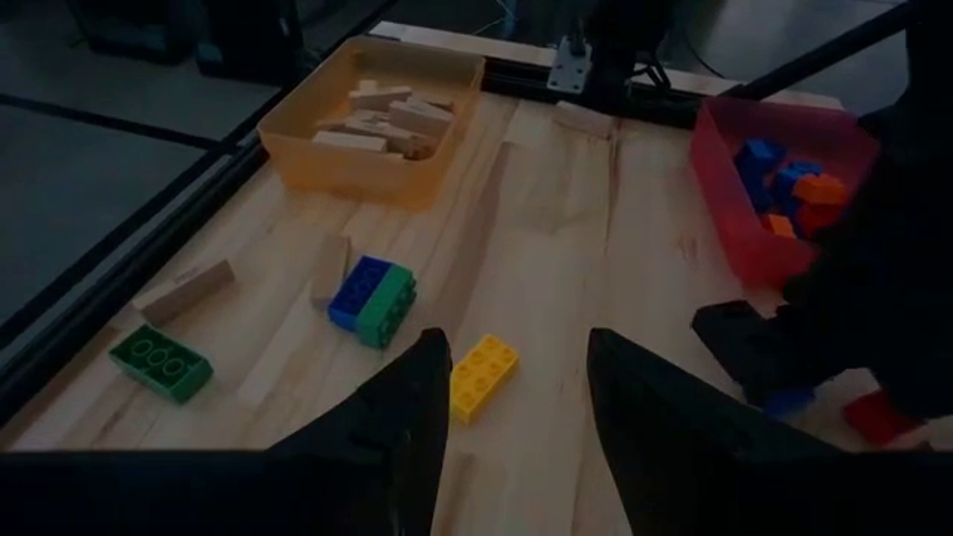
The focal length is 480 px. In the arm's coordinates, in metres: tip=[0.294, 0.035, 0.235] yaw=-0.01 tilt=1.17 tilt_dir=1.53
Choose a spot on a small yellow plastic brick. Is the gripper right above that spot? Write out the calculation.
Small yellow plastic brick: at (484, 371)
Spot straight below the gripper: below the image
Offset right in the image ≈ 0.009 m
Offset up in the image ≈ 0.143 m
Image right, in the arm's axes = (cos(yaw), sin(yaw)) = (cos(-0.01), sin(-0.01)) = (1.000, -0.010)
Image up, in the arm's axes = (-sin(yaw), cos(yaw)) = (0.010, 1.000)
Move = offset right × image right + offset up × image up = 0.009 × (1.000, -0.010) + 0.143 × (0.010, 1.000) = (0.010, 0.143) m
New position = tip + move = (0.294, 0.035) + (0.010, 0.143) = (0.304, 0.178) m
Length of the move = √(0.010² + 0.143²) = 0.143 m
Lined up (within 0.02 m)? 0.143 ≥ 0.02, so no
